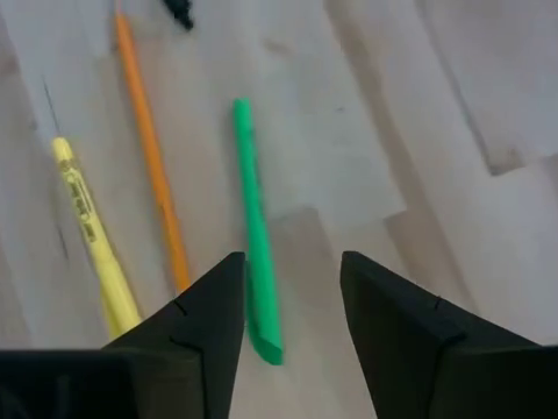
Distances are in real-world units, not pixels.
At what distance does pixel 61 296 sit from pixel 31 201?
57 millimetres

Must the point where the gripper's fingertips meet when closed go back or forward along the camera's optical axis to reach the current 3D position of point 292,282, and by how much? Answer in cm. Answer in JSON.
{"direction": "forward", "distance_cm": 8.9}

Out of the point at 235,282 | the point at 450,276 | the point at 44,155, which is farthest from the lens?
the point at 44,155

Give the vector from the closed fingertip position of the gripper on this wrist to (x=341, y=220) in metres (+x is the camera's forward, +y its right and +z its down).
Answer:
(0.088, 0.025, -0.012)

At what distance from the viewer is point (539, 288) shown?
0.618 ft

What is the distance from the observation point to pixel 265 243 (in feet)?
0.641

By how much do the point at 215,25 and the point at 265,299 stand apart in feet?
0.495

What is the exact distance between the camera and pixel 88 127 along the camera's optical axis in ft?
0.693

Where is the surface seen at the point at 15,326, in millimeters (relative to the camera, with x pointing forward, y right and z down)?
(212, -152, 68)

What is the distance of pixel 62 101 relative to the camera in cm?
21.3

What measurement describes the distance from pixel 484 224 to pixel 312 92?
0.110 metres

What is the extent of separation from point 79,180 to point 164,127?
55 millimetres

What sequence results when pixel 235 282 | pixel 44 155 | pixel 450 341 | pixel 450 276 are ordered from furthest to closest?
pixel 44 155 → pixel 450 276 → pixel 235 282 → pixel 450 341

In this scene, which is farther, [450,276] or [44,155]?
[44,155]

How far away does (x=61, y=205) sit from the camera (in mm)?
211

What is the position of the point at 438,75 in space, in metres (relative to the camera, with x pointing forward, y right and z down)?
(0.196, 0.082, -0.069)

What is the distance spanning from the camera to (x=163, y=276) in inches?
8.05

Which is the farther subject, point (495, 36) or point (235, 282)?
point (495, 36)

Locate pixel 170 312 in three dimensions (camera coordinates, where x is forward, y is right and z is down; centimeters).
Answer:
(6.7, -2.0, 1.8)

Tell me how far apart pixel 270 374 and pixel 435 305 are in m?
0.145

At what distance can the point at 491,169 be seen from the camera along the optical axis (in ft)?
0.630

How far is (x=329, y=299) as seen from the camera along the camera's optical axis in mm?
197

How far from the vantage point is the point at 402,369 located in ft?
0.241

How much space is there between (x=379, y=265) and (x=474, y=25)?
0.540ft

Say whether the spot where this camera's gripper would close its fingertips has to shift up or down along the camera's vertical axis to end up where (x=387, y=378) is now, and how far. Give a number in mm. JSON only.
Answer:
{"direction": "down", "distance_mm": 17}

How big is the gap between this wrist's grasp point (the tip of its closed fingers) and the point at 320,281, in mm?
91

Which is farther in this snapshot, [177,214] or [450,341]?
[177,214]
